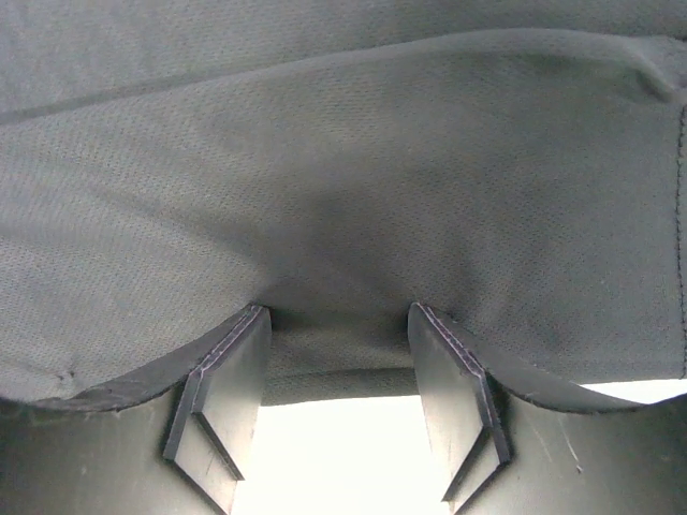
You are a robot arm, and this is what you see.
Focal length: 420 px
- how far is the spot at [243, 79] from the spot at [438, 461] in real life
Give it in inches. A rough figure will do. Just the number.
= 5
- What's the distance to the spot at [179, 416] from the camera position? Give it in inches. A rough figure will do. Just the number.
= 3
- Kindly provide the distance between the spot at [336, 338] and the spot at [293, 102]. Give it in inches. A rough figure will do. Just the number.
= 3
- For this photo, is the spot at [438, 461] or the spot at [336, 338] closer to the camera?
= spot at [438, 461]
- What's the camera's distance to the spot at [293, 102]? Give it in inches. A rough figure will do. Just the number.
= 5
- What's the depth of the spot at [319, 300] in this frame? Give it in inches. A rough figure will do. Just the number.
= 5
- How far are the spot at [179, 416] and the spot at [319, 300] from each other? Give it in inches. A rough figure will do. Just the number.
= 3
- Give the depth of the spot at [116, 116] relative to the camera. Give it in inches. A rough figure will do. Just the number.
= 5
